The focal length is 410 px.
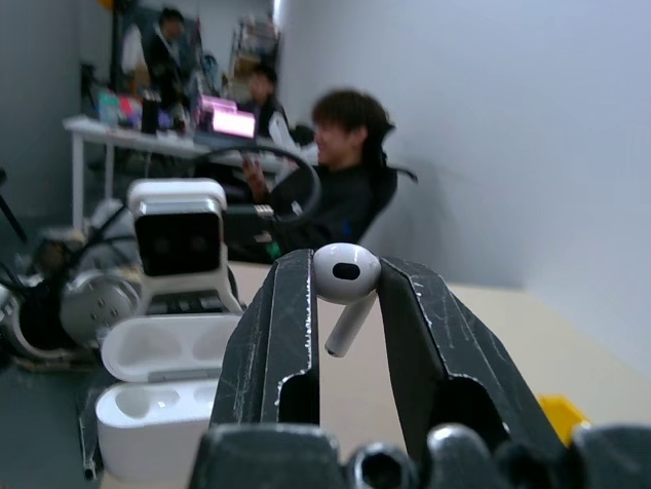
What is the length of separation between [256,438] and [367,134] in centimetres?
115.2

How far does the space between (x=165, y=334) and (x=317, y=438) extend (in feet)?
0.506

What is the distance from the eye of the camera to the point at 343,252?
9.9cm

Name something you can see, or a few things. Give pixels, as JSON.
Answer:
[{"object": "open case", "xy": [159, 388]}]

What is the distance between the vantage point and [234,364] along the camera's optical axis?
0.061 m

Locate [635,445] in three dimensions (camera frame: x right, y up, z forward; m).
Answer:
(0.036, -0.023, 0.048)

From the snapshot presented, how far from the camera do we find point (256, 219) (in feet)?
0.710

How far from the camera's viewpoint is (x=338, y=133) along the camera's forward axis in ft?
3.681

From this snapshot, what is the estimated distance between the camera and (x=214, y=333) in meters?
0.190

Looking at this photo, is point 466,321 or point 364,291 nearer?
point 466,321

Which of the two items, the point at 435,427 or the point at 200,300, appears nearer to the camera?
the point at 435,427

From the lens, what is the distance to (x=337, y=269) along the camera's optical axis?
0.097 meters

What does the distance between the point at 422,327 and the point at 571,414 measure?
438 millimetres

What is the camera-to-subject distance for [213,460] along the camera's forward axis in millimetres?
44

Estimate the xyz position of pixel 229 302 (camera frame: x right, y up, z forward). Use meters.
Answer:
(-0.052, -0.031, 0.219)

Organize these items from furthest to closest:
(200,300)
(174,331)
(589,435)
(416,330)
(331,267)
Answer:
1. (200,300)
2. (174,331)
3. (331,267)
4. (416,330)
5. (589,435)

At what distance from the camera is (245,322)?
6.9 centimetres

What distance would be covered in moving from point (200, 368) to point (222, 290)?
1.81 inches
